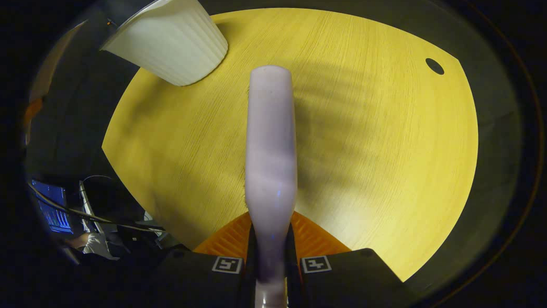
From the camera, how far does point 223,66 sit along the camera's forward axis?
0.714ft

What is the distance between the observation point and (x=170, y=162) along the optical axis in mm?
227

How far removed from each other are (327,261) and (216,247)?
65 millimetres

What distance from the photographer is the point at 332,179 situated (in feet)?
0.603

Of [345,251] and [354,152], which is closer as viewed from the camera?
[345,251]

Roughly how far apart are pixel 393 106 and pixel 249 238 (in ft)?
0.757

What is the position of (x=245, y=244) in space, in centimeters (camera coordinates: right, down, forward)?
(-1.7, 6.5, 9.0)

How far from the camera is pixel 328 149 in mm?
186

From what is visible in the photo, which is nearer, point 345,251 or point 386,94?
point 345,251

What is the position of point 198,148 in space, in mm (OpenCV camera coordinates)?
(-104, -8, 216)

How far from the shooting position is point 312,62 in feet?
0.635

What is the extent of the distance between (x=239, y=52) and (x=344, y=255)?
0.296m

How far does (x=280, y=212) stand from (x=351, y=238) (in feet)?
0.499

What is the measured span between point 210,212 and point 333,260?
0.634 feet

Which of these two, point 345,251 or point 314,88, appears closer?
point 345,251

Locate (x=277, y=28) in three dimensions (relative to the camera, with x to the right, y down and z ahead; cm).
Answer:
(0.9, -24.1, 20.8)

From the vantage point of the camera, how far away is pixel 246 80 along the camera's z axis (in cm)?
21.0

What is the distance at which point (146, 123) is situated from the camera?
0.798 ft

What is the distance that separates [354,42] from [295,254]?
0.993 ft

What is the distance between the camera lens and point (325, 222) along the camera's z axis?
182 millimetres

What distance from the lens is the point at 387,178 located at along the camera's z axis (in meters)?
0.171
